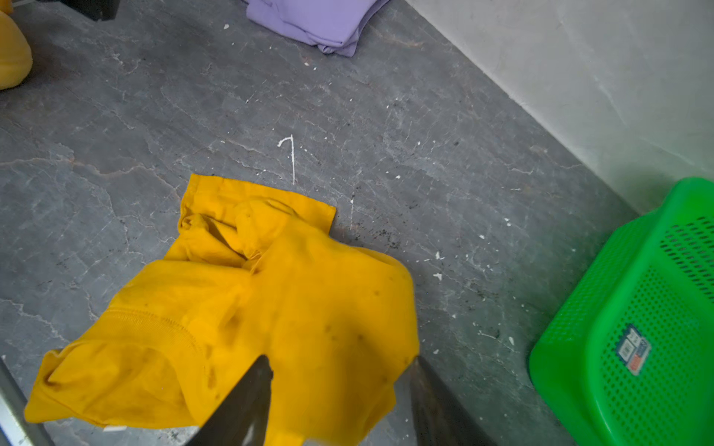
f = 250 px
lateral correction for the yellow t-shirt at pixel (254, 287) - 0.08 m left
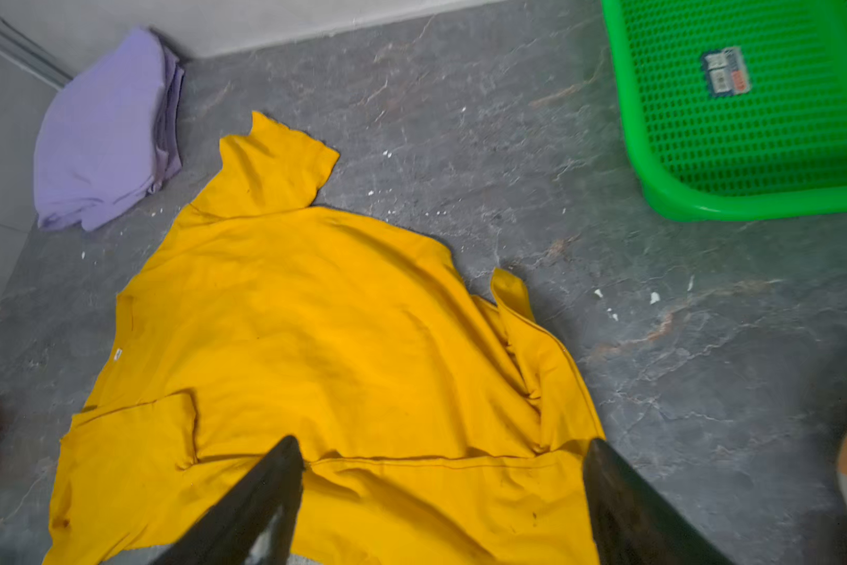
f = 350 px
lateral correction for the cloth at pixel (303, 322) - 0.17 m left
